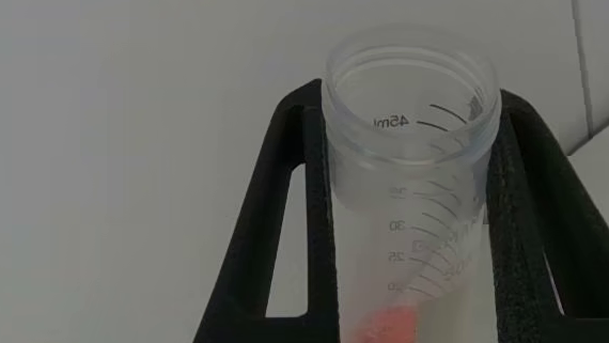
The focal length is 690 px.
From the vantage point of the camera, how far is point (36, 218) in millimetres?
316

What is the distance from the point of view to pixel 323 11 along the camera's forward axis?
34.1cm

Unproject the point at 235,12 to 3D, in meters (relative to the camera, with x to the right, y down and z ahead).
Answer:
(-0.031, -0.074, 0.318)

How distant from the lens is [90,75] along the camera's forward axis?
29.7 cm

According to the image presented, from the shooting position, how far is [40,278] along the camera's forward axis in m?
0.33

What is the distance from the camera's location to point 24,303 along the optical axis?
0.33 m

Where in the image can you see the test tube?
(407, 225)

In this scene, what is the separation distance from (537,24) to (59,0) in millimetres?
288

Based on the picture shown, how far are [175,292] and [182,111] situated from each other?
4.14 inches

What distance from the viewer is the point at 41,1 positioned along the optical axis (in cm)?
27.4

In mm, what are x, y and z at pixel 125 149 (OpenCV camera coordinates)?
(-81, -11, 322)

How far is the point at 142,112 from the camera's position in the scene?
1.041 feet

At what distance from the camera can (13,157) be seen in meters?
0.30

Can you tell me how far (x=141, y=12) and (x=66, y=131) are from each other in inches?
2.41

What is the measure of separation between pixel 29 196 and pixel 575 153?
0.37 metres
